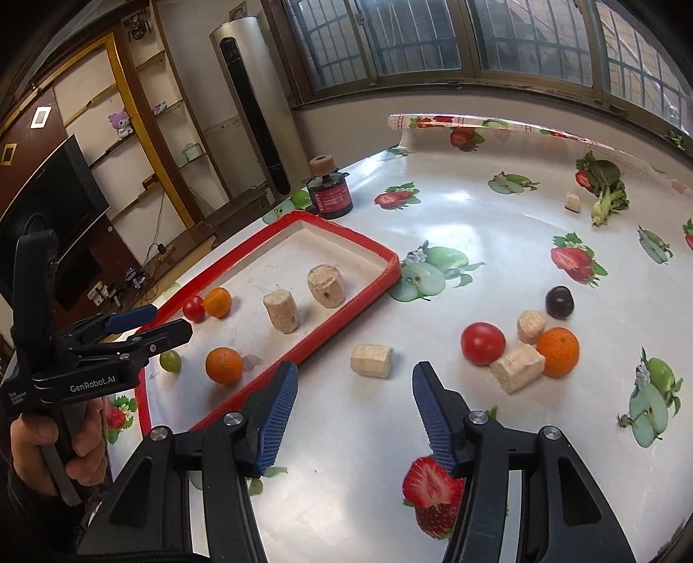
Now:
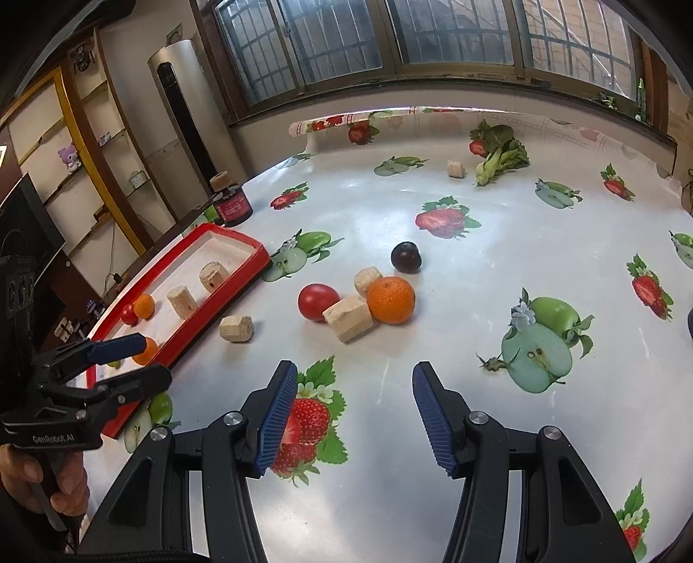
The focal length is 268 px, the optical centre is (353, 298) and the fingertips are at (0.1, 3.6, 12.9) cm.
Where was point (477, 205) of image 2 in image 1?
[598, 249]
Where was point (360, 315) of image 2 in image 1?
[538, 369]
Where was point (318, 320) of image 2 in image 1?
[480, 364]
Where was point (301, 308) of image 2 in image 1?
[465, 350]
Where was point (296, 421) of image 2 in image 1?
[458, 480]
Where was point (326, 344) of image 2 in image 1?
[487, 392]
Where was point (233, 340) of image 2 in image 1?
[368, 374]
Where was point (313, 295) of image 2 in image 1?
[482, 337]
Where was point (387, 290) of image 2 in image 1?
[565, 345]
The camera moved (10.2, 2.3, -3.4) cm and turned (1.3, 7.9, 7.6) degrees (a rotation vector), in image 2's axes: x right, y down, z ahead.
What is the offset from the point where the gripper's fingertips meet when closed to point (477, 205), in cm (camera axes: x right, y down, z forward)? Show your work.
In image 1: (598, 249)
Lens distortion: too large to triangulate
Depth ≈ 28.9 cm
Right of the camera ≈ 15.2 cm
Down from the camera ≈ -11.3 cm
From the fingertips = (right, down, depth) - fingertips = (15.2, -11.3, 28.9) - (0.1, 3.6, 12.9) = (15.1, -14.9, 16.0) cm
Between the fingers? no
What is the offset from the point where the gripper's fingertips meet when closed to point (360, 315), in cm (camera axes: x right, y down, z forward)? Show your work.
In image 1: (538, 369)
Lens distortion: too large to triangulate
Depth ≈ 19.3 cm
Right of the camera = (x - centre x) * depth / focal length = (360 - 353) * 19.3 / 268 = 0.5 cm
Down from the camera = (y - centre y) * depth / focal length = (315 - 298) * 19.3 / 268 = 1.2 cm
From the fingertips = (right, down, depth) - fingertips = (0.5, 1.2, 19.3) - (0.1, 3.6, 12.9) = (0.4, -2.4, 6.4) cm
Between the fingers? no
